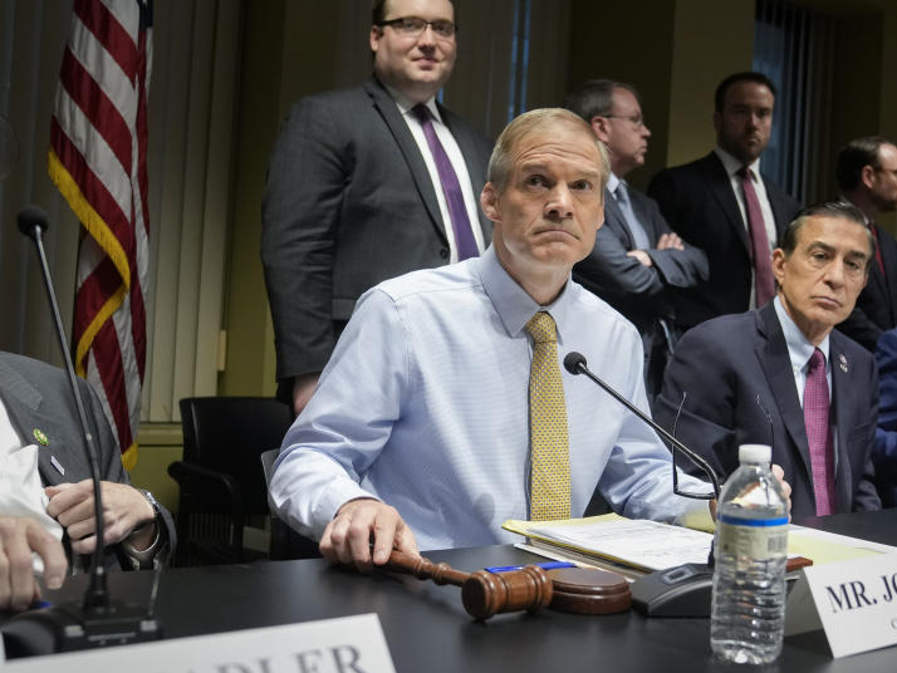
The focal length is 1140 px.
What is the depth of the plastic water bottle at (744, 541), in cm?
107.8
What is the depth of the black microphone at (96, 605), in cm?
93.0
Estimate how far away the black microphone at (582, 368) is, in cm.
158.4
